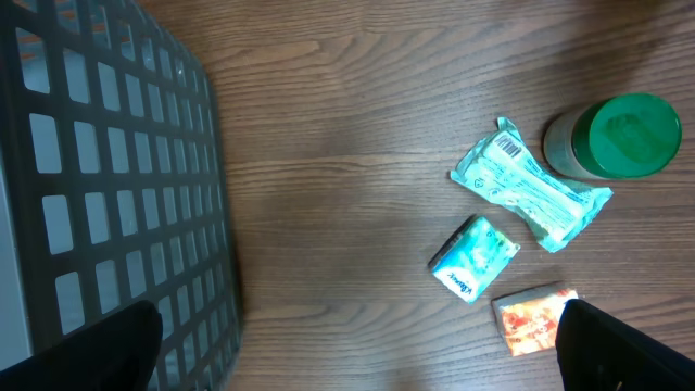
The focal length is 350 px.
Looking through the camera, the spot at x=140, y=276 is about 0.203 m away.
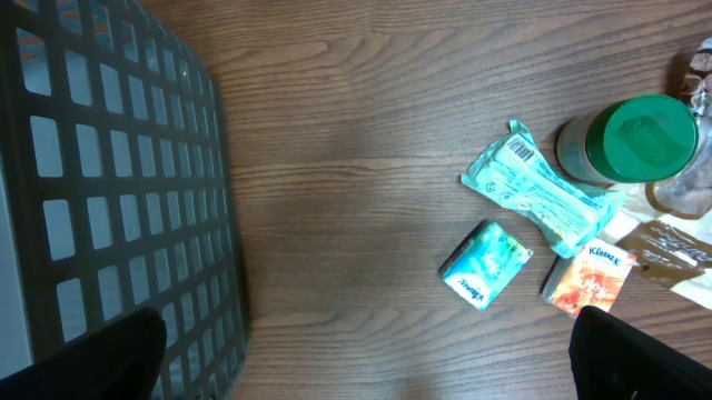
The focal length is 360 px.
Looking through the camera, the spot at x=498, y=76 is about 0.354 m away.
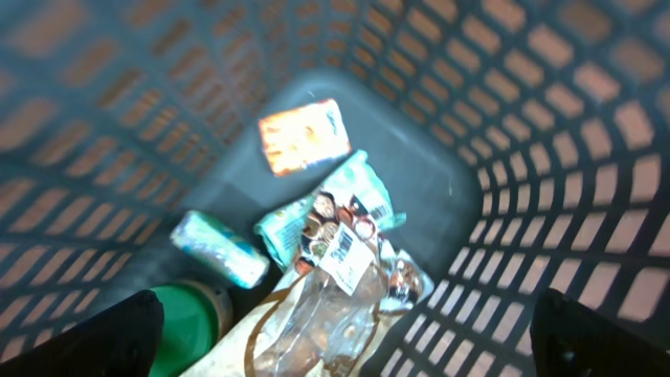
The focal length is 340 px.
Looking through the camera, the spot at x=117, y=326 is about 0.070 m away.
